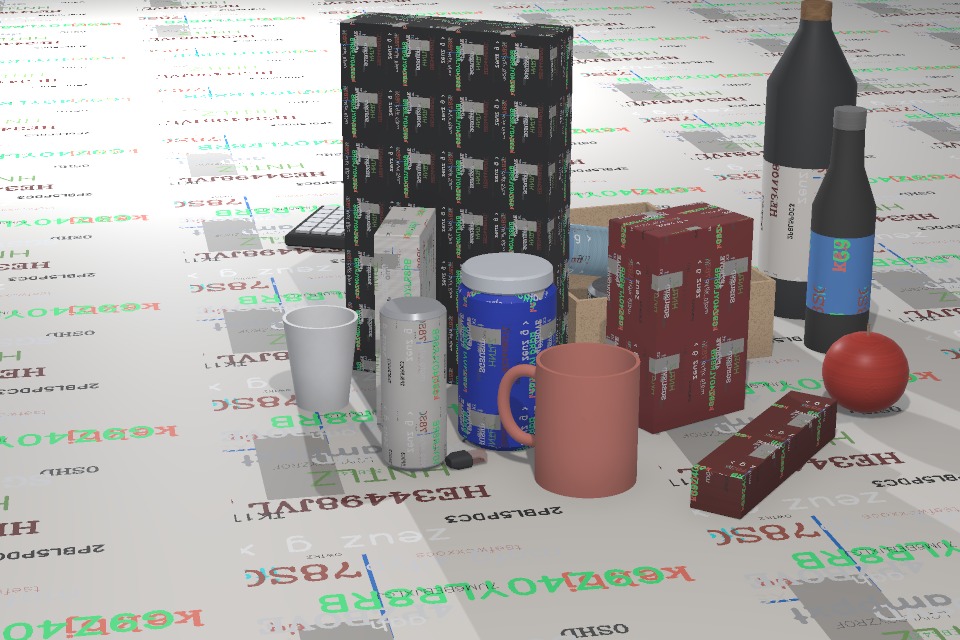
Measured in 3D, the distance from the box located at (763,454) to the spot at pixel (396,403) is 0.29 m.
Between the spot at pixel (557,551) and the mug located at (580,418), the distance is 0.12 m.
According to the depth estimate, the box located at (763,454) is 1.47 m from the camera.
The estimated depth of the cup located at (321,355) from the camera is 1.62 m.
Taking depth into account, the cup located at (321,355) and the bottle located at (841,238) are 0.50 m apart.
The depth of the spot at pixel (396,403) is 1.50 m.
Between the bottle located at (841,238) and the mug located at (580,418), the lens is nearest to the mug.
